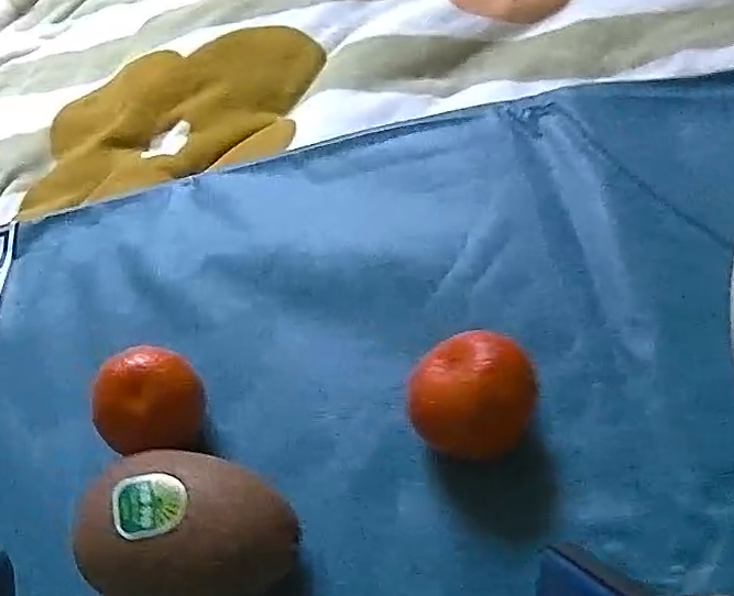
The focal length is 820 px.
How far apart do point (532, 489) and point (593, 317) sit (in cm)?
6.5

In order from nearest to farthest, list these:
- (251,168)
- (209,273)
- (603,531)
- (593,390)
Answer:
(603,531) → (593,390) → (209,273) → (251,168)

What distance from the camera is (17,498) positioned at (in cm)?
26.3

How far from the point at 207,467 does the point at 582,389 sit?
118 millimetres

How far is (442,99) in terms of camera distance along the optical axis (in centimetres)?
64.5

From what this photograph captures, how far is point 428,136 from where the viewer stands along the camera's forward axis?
0.333 m

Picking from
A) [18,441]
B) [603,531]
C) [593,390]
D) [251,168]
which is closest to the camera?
[603,531]

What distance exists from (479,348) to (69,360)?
15.7 centimetres

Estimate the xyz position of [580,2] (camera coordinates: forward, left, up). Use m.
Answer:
(0.690, -0.196, 0.266)

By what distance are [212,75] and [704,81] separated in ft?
1.551

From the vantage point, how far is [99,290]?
316 millimetres

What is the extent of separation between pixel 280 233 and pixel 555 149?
113 mm

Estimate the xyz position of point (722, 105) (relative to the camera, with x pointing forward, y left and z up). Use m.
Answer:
(0.319, -0.151, 0.083)

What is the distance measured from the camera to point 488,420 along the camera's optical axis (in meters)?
0.229

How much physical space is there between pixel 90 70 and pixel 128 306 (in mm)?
538

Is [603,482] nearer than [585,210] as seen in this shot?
Yes

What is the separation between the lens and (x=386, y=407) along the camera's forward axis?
0.859 feet

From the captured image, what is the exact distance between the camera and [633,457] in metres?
0.235

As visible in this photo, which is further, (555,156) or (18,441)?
(555,156)

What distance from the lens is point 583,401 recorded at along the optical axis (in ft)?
0.821

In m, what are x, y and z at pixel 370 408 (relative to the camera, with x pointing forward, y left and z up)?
(0.263, -0.001, -0.035)

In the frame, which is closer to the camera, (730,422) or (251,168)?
(730,422)

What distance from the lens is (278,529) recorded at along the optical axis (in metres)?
0.220
